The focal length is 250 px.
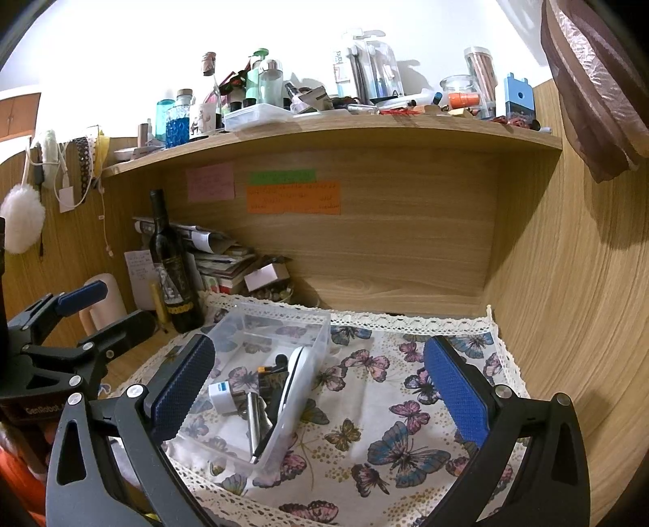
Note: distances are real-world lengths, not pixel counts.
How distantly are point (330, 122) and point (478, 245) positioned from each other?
37.8 centimetres

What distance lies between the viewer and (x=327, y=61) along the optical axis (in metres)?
0.345

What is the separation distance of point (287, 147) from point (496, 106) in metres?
0.347

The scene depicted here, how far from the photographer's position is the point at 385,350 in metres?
0.396

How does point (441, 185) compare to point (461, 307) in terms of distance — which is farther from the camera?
point (461, 307)

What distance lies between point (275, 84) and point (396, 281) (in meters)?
0.442

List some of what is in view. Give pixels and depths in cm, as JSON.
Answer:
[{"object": "cloth", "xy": [365, 410], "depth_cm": 28.9}]

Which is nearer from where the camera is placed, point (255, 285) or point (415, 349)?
point (415, 349)

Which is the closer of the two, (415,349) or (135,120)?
(415,349)

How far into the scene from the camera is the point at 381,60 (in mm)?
318

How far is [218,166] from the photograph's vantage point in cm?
51.0

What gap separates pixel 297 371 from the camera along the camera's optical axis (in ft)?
1.035

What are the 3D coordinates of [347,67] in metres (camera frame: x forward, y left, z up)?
(0.334, -0.052, 0.357)

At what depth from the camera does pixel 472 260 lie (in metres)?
0.439

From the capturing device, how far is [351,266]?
0.519 m

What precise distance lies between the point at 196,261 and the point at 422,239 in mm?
453

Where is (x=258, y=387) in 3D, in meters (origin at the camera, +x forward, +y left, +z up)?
(0.319, 0.083, -0.167)

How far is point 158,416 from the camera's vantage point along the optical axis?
0.056m
